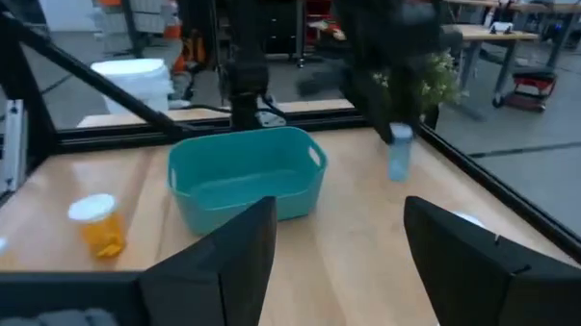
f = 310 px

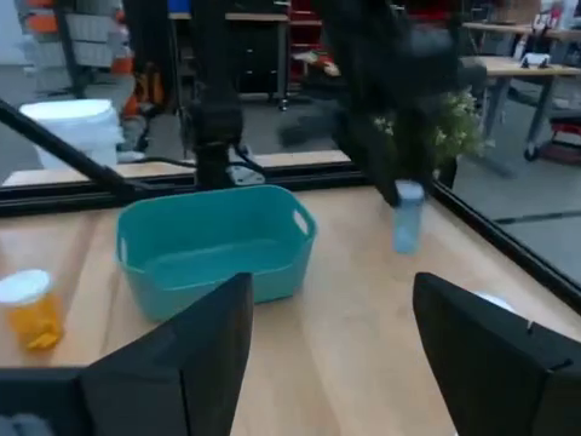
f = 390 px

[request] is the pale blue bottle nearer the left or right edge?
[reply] right
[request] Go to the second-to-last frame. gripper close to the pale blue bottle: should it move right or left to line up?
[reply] right
